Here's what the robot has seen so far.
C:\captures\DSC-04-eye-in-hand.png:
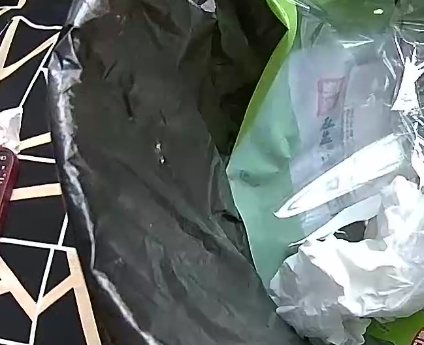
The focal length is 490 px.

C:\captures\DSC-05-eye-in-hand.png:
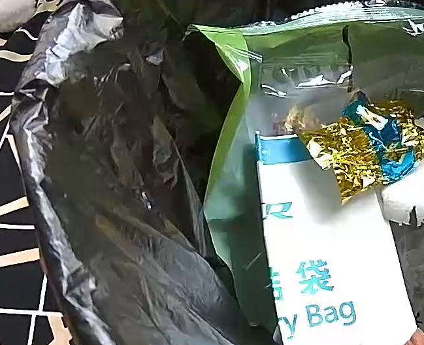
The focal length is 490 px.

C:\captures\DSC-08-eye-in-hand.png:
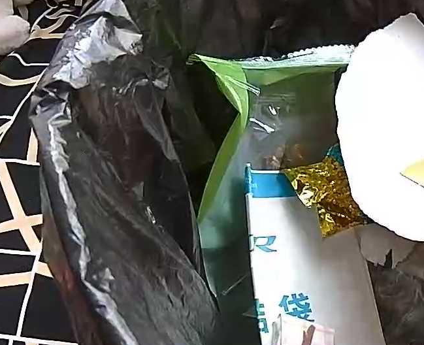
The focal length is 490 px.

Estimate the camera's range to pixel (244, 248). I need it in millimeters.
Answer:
225 mm
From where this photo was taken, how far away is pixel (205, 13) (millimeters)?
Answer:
201 mm
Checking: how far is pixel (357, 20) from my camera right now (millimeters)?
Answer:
246 mm
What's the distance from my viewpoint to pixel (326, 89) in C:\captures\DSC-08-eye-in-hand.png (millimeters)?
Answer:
232 mm
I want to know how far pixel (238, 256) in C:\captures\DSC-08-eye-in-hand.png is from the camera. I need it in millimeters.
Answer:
224 mm
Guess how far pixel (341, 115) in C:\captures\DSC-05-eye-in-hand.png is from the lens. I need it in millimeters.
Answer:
234 mm
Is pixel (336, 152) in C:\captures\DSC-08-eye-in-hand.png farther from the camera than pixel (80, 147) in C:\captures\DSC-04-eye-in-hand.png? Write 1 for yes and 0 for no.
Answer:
1
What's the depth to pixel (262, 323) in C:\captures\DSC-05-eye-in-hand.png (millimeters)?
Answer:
216 mm
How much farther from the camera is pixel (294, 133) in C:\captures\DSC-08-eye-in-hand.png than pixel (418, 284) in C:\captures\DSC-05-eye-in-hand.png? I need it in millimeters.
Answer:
34 mm
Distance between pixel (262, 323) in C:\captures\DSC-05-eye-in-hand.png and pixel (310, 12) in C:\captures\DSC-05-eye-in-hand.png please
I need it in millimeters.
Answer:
146 mm
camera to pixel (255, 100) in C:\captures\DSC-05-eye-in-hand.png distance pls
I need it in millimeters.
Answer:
218 mm
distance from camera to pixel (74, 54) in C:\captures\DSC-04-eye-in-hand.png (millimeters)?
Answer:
101 mm
